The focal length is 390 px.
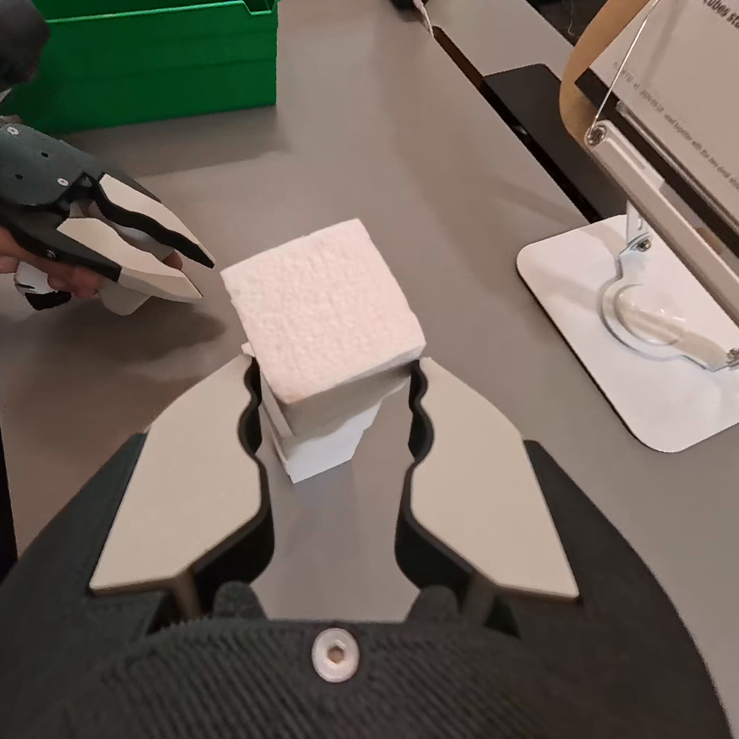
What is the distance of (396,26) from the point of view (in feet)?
1.839

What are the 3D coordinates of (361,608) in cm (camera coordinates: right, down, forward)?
(-0.8, 16.5, 26.6)

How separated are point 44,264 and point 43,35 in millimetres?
128

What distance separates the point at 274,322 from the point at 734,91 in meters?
0.287

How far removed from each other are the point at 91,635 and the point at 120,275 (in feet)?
0.828

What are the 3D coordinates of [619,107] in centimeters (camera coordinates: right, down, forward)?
(15.9, -16.9, 27.7)

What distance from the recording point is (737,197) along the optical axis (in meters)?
0.238

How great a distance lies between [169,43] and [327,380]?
0.444m

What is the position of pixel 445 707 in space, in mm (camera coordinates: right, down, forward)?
(8, 40, 46)

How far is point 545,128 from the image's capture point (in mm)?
506

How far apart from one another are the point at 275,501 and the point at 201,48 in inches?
17.08

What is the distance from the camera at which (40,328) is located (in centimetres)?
31.6

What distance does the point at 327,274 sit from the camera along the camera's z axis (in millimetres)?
123

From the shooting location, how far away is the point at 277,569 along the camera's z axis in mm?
268

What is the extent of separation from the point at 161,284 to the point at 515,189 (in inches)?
15.13

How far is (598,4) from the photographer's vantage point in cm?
209.1

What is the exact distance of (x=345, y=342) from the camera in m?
0.115

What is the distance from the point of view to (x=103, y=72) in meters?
0.369
